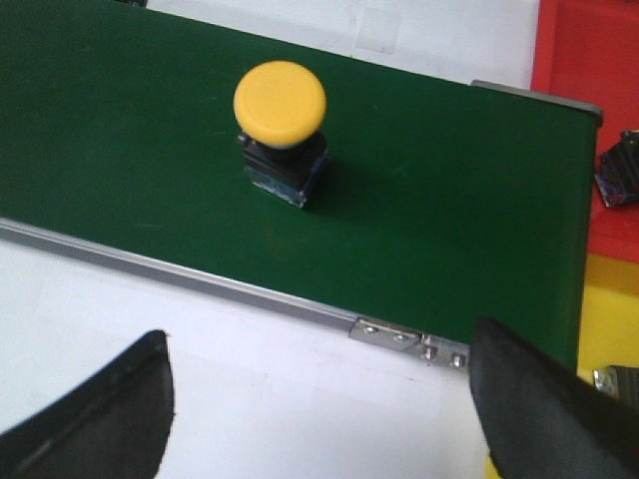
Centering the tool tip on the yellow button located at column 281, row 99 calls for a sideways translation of 1.6 centimetres to the left.
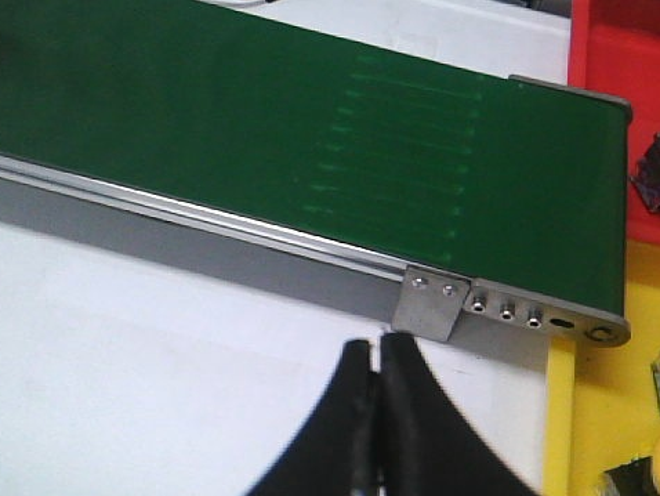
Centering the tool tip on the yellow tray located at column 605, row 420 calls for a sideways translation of 12.6 centimetres to the right.
